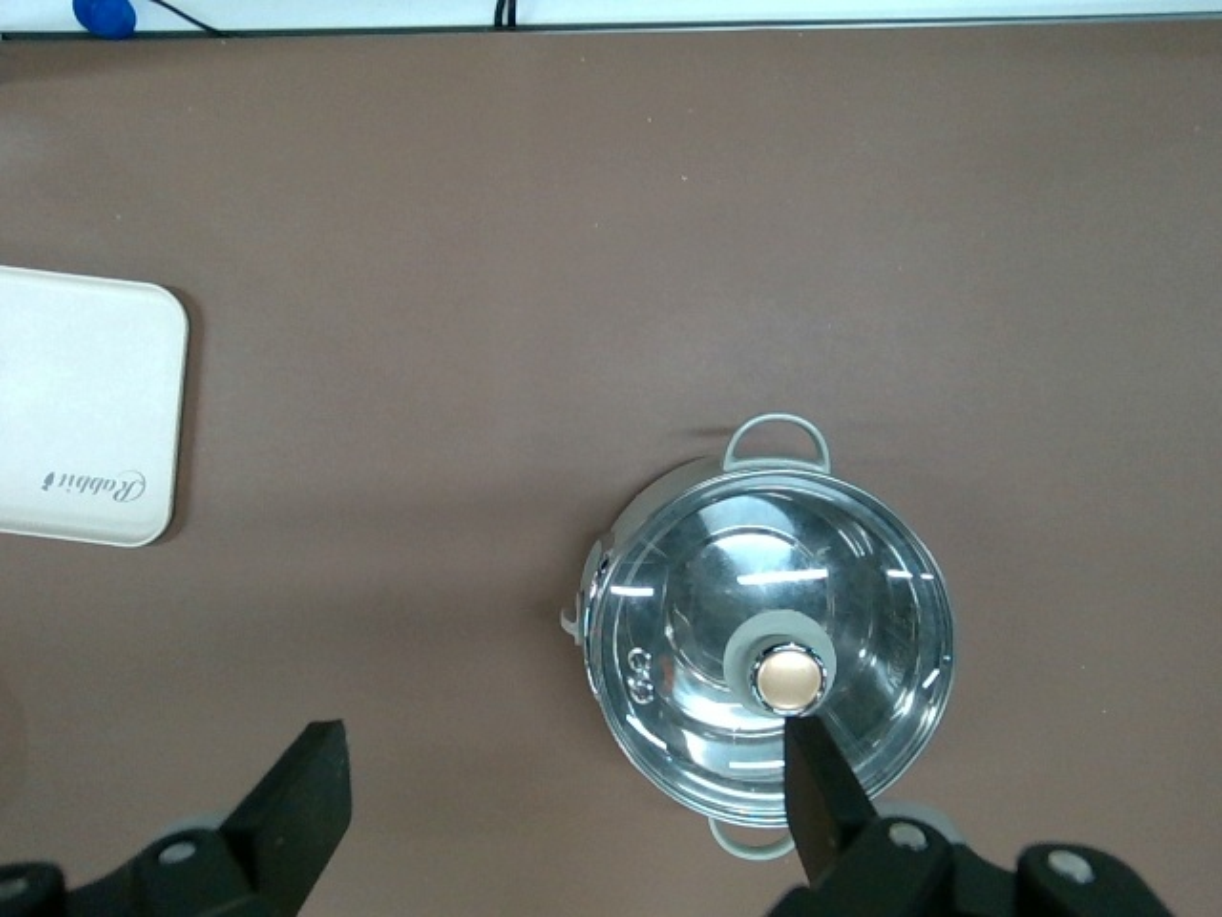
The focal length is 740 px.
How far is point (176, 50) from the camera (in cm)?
59.8
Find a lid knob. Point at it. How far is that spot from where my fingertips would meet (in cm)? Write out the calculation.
Where the fingertips would meet: pixel (567, 730), depth: about 16.4 cm
Lid knob: pixel (787, 673), depth: about 43.0 cm
Ahead = object depth - fingertip depth = 43.0 - 16.4 = 26.6 cm
Right of the fingertips: about 11.1 cm
Down from the fingertips: about 6.4 cm
Distance = sqrt(ahead^2 + right^2 + down^2) = sqrt(26.6^2 + 11.1^2 + 6.4^2) = 29.5 cm
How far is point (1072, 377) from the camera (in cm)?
59.9
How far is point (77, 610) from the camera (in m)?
0.625
